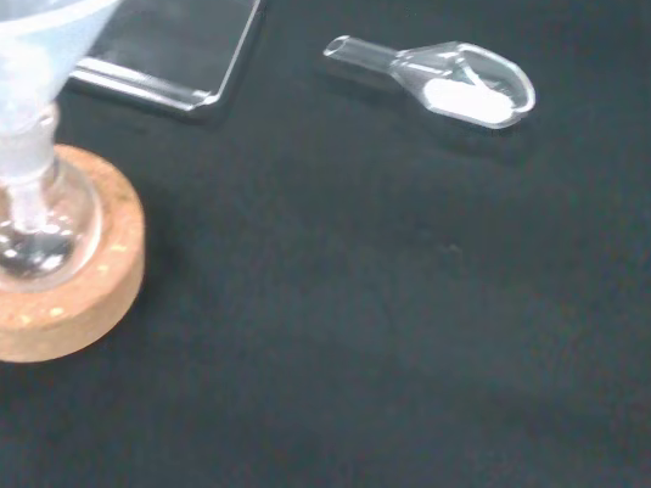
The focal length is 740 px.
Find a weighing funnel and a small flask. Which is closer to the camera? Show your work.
Weighing funnel: at (445, 80), depth: about 38.2 cm
Small flask: at (27, 225), depth: about 24.0 cm
Compare the depths: 24.0 < 38.2
Answer: small flask
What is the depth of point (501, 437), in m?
0.282
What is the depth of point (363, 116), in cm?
36.5
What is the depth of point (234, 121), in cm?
35.1
